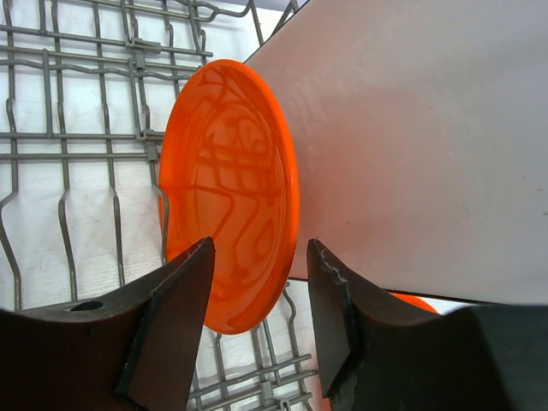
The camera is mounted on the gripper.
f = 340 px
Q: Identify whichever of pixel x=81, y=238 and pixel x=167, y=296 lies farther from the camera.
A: Pixel x=81, y=238.
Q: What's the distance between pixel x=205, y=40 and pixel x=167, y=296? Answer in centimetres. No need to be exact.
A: 29cm.
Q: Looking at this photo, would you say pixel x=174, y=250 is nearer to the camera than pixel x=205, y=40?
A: Yes.
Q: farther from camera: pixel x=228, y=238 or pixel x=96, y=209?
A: Pixel x=96, y=209.
